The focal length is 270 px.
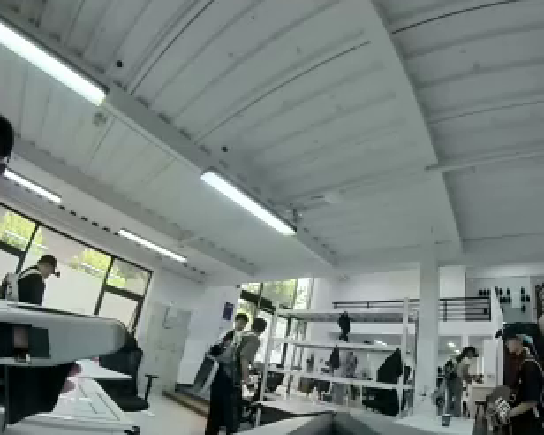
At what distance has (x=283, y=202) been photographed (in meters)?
3.36

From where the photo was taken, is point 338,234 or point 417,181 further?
point 338,234

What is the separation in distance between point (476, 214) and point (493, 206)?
0.25 metres

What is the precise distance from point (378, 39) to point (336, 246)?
304.8 cm

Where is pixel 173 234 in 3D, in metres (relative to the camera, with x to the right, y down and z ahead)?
(-1.663, 0.245, 4.589)

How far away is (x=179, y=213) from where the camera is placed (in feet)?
14.01

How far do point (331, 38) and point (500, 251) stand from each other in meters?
3.00

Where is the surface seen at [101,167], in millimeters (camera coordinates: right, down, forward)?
(-2332, -756, 3597)

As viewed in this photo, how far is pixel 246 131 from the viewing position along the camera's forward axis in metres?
2.54

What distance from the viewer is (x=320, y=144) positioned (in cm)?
241.6

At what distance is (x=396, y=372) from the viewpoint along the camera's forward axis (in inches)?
86.38

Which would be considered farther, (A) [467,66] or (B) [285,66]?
(B) [285,66]

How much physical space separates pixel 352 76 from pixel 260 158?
1.26 m

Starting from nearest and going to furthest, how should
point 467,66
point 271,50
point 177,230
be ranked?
point 467,66, point 271,50, point 177,230

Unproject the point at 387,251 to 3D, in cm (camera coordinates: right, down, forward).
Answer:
(167.8, 46.2, 362.8)

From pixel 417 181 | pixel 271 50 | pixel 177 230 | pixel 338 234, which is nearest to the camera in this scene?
pixel 271 50

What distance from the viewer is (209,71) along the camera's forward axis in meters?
2.09

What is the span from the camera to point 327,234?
3.74 metres

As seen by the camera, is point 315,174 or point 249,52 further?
point 315,174

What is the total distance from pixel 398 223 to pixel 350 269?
49.50 inches

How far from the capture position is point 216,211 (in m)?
3.97

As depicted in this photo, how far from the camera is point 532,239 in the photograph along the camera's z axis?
2.29m

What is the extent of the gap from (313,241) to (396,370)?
2159mm
